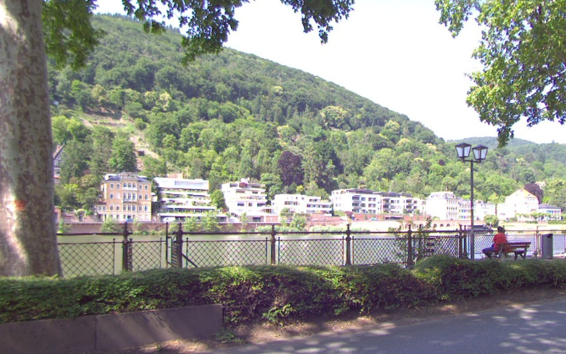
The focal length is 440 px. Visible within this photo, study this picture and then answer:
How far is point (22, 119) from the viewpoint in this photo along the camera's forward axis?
6.18 m

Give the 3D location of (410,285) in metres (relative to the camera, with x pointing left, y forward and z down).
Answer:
(-2.14, 7.10, 1.75)

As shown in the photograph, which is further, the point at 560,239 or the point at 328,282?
the point at 560,239

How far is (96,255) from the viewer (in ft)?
28.9

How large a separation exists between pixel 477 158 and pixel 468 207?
5.10 feet

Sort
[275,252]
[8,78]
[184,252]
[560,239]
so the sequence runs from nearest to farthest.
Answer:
1. [8,78]
2. [184,252]
3. [275,252]
4. [560,239]

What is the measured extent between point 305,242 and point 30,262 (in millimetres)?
6519

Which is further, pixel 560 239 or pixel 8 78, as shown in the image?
pixel 560 239

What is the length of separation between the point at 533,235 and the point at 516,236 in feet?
4.05

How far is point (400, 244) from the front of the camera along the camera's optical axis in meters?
15.1

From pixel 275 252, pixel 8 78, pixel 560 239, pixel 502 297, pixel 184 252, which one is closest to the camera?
pixel 8 78

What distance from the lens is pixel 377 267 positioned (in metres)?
6.89

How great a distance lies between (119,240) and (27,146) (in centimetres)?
329

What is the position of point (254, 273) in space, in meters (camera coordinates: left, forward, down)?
(0.39, 5.97, 1.28)

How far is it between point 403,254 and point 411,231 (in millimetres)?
867

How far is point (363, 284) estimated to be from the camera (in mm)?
6666

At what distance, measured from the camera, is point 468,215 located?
1351 cm

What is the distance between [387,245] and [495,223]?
5.20 metres

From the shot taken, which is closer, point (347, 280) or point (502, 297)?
point (347, 280)

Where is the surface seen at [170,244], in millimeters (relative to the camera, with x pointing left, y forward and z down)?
(2598, 10256, 1523)

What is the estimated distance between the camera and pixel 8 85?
6.09 m

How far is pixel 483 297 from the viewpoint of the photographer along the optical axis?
315 inches

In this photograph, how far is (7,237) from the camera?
6.06 meters
